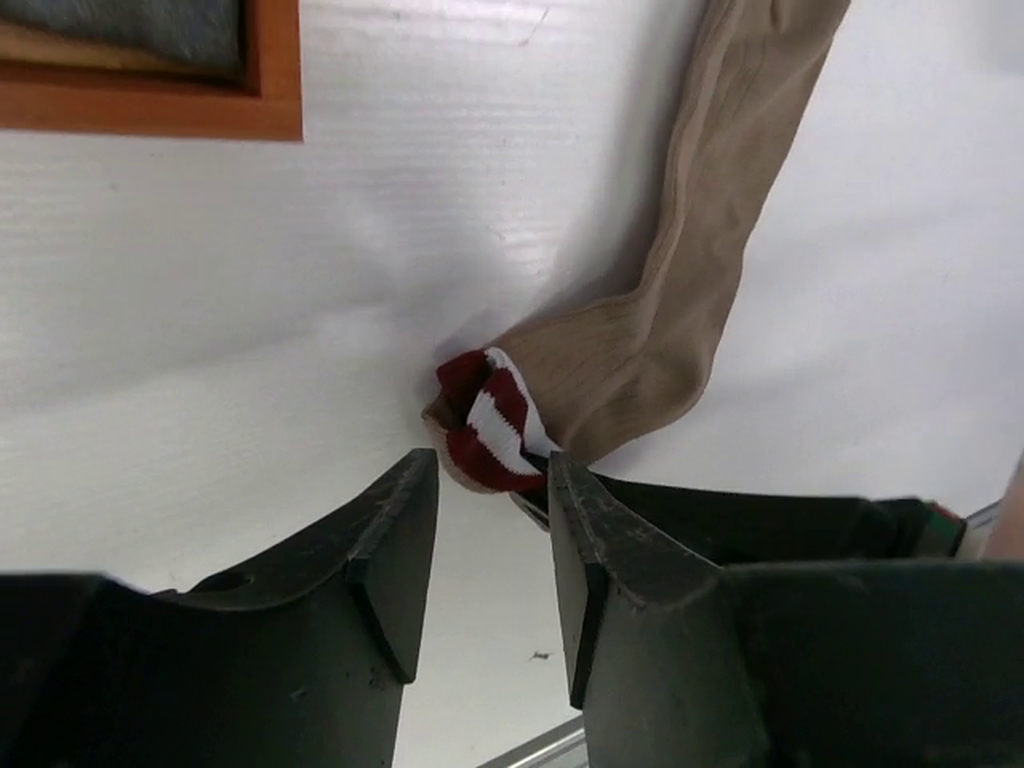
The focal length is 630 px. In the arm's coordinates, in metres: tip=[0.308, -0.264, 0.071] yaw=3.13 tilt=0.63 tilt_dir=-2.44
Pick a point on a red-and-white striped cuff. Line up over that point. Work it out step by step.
Red-and-white striped cuff: at (485, 391)
Spot straight below the gripper: (404, 365)
Offset right in the picture ≈ 0.020 m
Offset up in the picture ≈ -0.007 m
Picture right, in the arm's axes = (cos(yaw), sin(yaw)) = (cos(3.13), sin(3.13)) = (-1.000, 0.012)
Picture up, in the arm's axes = (-sin(yaw), cos(yaw)) = (-0.012, -1.000)
Move = offset right × picture right + offset up × picture up = 0.020 × (-1.000, 0.012) + (-0.007) × (-0.012, -1.000) = (-0.020, 0.007) m
Goal = tip + move = (0.308, -0.264) + (-0.020, 0.007) = (0.288, -0.257) m
Length of the move = √((-0.020)² + 0.007²) = 0.021 m
Lined up to begin with (within 0.02 m)? 0.021 ≥ 0.02, so no
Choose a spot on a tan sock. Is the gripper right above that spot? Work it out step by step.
Tan sock: at (613, 368)
Spot straight below the gripper: (404, 365)
Offset right in the picture ≈ 0.080 m
Offset up in the picture ≈ -0.019 m
Picture right, in the arm's axes = (cos(yaw), sin(yaw)) = (cos(3.13), sin(3.13)) = (-1.000, 0.012)
Picture up, in the arm's axes = (-sin(yaw), cos(yaw)) = (-0.012, -1.000)
Move = offset right × picture right + offset up × picture up = 0.080 × (-1.000, 0.012) + (-0.019) × (-0.012, -1.000) = (-0.080, 0.020) m
Goal = tip + move = (0.308, -0.264) + (-0.080, 0.020) = (0.228, -0.244) m
Length of the move = √((-0.080)² + 0.020²) = 0.082 m
Lined up (within 0.02 m)? 0.082 ≥ 0.02, so no
